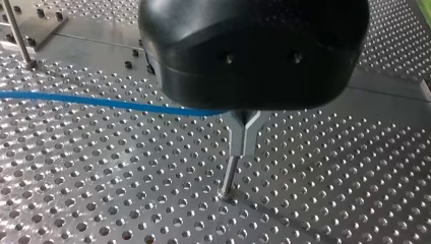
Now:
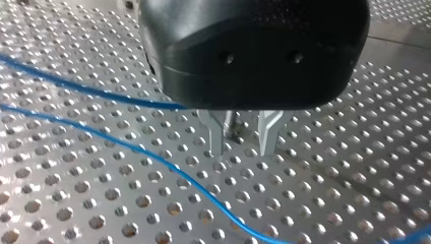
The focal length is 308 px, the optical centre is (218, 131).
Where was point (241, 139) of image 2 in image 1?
[235, 200]
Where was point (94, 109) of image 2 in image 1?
[116, 180]
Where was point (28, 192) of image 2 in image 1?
out of view
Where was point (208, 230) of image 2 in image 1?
out of view
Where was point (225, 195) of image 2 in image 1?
out of view
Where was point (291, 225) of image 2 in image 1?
out of view
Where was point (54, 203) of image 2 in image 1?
out of view
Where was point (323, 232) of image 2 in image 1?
out of view
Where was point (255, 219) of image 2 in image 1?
out of view
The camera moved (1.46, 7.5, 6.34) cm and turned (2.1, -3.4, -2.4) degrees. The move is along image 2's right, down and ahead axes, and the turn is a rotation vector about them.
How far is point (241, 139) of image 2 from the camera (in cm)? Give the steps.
Same point in image 1: (235, 200)
Lens distortion: small
Corrected for the turn = (235, 200) rotated by (-2.1, 3.4, 2.4) degrees = (250, 213)
Shift in y = 213 − 139 = 74 px
Pixels from centre = 213 − 131 = 82 px
Depth = (focal length × move down − pixels from centre × move ahead) ÷ shift = (308 × 7.5 − 82 × 6.34) ÷ 74 = (2310 − 519.88) ÷ 74 = 1790.12 ÷ 74 = 24.2 cm
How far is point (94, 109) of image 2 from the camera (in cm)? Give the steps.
Same point in image 1: (116, 180)
Lens distortion: small
Corrected for the turn = (116, 180) rotated by (-2.1, 3.4, 2.4) degrees = (133, 187)
Shift in y = 187 − 109 = 78 px
Pixels from centre = 187 − 131 = 56 px
Depth = (focal length × move down − pixels from centre × move ahead) ÷ shift = (308 × 7.5 − 56 × 6.34) ÷ 78 = (2310 − 355.04) ÷ 78 = 1954.96 ÷ 78 = 25.1 cm
